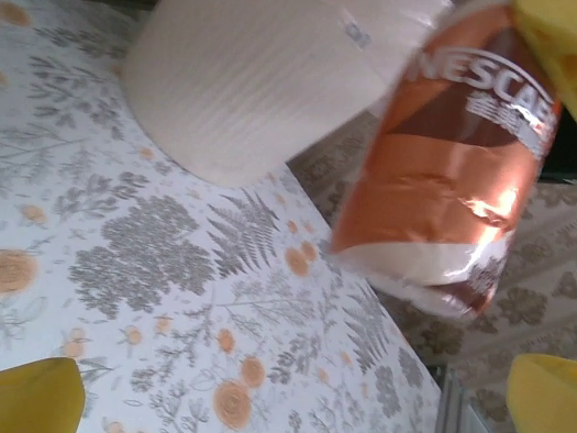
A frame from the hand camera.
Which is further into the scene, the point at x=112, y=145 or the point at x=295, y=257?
I'd go with the point at x=295, y=257.
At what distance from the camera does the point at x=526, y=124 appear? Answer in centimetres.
Around 13.2cm.
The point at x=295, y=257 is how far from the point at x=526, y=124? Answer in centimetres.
~42.7cm
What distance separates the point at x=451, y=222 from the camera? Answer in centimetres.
About 12.5cm from the camera.
